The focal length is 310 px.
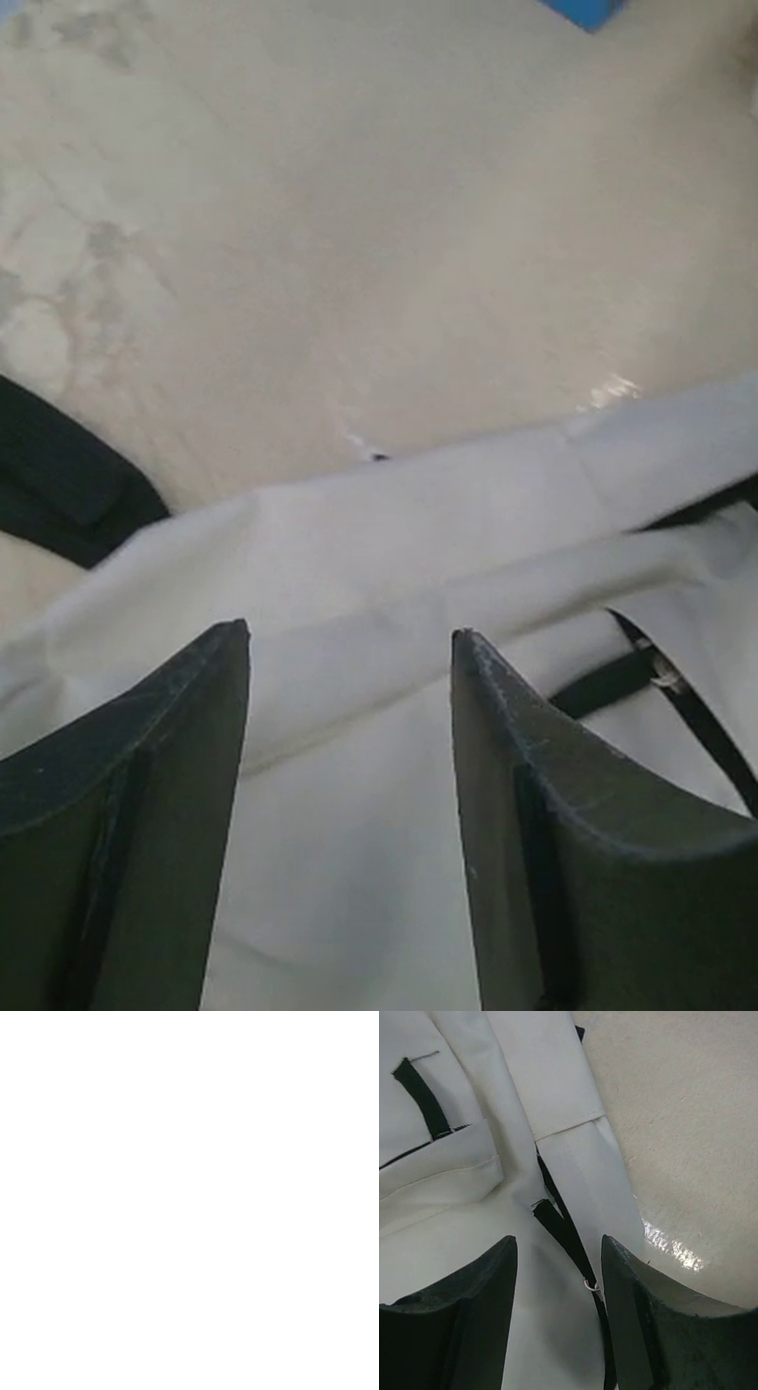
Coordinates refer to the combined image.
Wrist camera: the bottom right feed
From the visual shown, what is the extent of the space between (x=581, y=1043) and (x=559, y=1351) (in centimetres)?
18.3

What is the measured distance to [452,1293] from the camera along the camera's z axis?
0.257ft

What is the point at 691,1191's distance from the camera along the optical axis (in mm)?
193

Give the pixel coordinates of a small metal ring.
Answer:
(592, 1285)

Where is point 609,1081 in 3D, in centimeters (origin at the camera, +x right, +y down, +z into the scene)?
(2.5, -7.5, 19.6)

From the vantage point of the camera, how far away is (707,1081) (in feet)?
0.640

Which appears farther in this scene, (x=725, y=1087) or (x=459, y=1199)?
(x=725, y=1087)

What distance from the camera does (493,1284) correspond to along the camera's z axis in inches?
3.68

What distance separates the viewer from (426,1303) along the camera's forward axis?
68mm

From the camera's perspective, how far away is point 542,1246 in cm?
17.6

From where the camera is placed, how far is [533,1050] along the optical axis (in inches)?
7.15

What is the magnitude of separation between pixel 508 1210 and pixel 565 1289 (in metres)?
0.055

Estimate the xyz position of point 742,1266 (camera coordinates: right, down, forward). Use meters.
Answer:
(0.107, 0.041, 0.191)

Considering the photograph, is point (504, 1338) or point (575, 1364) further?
point (575, 1364)

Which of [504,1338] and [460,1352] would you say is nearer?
[460,1352]

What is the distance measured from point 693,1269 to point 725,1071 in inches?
4.91

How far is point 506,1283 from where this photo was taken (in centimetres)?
11.6

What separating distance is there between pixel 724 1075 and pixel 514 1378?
223mm
